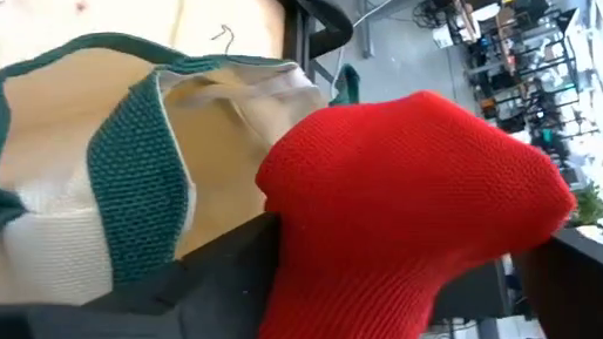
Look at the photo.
From the fingertips, the distance to the glove at (412,194) comes to 1.2 inches.
